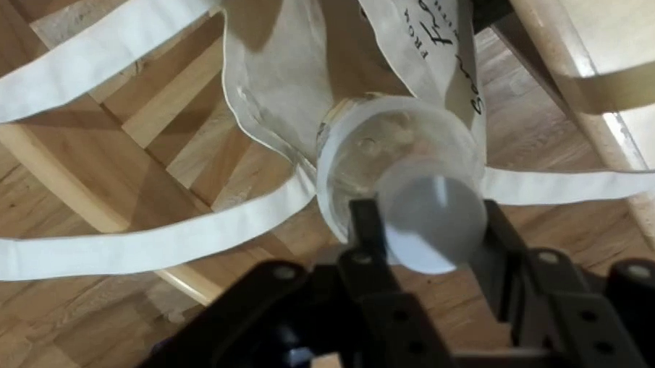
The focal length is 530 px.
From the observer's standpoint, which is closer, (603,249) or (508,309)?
(508,309)

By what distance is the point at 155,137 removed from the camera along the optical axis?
423 millimetres

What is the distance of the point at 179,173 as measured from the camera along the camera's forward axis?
429 mm

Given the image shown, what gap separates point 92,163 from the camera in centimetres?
36.5

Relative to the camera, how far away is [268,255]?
1.417ft

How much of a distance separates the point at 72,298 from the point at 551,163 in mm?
1565

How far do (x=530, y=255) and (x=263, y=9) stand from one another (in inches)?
12.36

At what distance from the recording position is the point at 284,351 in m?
0.118

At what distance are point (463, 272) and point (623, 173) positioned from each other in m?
1.141

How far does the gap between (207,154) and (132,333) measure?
1617 millimetres

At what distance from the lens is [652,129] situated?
0.402 m

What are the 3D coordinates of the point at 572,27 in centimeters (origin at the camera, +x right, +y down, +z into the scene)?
(17.3, -11.1, 37.5)

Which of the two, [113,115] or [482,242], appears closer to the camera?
[482,242]

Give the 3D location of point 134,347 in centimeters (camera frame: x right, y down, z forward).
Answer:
(-68.4, 58.2, 189.0)

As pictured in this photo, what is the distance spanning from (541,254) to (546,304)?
0.090ft

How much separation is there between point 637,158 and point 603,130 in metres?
0.037

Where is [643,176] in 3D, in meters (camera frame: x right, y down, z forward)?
(0.202, -0.005, 0.338)

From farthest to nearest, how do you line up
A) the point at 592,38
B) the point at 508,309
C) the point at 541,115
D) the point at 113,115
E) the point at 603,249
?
the point at 603,249, the point at 541,115, the point at 113,115, the point at 592,38, the point at 508,309

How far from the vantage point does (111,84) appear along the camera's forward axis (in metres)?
0.419

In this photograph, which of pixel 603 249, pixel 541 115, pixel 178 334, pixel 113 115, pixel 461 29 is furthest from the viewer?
pixel 603 249

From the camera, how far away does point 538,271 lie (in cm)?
12.2

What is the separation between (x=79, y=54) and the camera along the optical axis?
31.1 centimetres

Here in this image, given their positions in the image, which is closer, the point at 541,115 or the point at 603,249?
the point at 541,115
